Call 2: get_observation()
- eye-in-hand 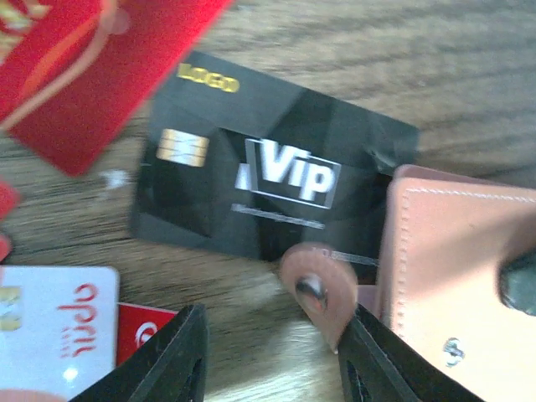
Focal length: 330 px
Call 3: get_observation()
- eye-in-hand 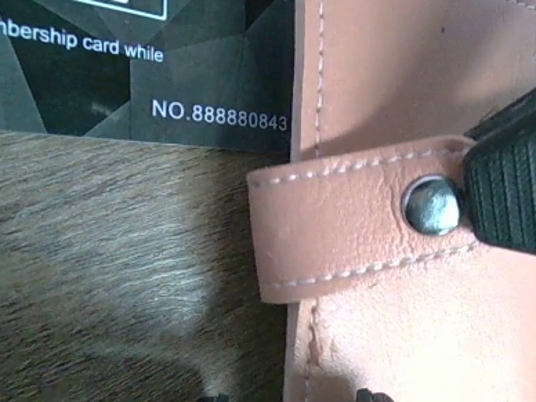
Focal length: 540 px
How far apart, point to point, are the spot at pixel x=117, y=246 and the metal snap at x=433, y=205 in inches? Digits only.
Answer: 1.9
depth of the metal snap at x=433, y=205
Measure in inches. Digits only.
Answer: 3.1
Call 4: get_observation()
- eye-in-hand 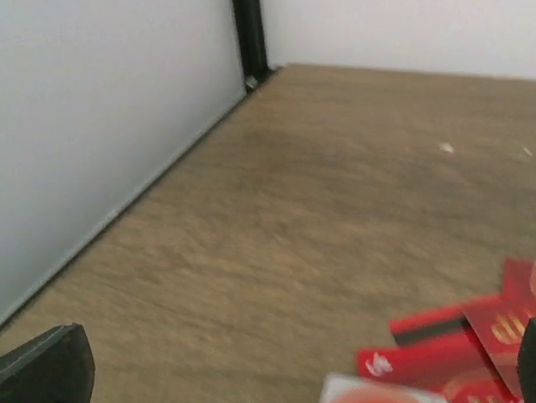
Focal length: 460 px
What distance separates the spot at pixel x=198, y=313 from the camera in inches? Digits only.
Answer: 10.6
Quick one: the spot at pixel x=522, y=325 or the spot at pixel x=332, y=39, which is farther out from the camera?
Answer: spot at pixel x=332, y=39
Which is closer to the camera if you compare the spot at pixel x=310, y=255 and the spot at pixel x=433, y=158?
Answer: spot at pixel x=310, y=255
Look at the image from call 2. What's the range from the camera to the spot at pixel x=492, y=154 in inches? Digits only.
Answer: 4.8
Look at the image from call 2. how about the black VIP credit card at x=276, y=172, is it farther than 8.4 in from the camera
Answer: No
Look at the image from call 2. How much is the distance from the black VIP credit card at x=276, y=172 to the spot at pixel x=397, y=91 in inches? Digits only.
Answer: 2.0
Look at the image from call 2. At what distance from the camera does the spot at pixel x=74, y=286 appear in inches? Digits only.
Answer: 3.4
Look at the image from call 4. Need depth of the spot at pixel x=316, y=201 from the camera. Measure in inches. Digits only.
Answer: 13.4
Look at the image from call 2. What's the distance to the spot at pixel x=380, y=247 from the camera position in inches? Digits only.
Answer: 4.4
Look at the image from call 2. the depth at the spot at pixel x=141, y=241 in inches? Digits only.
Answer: 3.6
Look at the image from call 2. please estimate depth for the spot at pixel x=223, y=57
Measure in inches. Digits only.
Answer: 3.6
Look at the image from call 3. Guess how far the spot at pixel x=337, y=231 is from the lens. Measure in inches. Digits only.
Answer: 3.2
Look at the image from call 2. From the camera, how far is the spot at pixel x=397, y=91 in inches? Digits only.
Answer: 4.3
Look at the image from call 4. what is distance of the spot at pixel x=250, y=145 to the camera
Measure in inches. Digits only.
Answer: 16.6
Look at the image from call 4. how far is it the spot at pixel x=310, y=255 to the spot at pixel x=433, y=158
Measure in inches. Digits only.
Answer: 5.7
